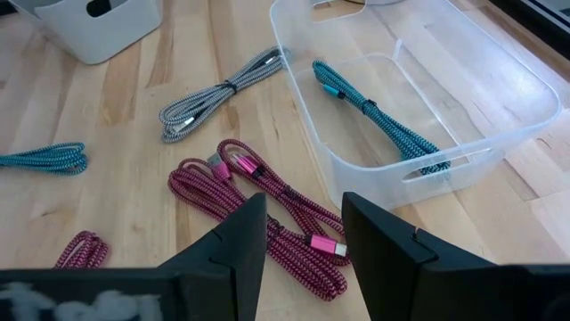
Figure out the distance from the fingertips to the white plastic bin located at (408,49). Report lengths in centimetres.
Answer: 29.1 centimetres
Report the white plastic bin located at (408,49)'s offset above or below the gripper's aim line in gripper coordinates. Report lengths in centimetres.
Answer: 5.8 centimetres up
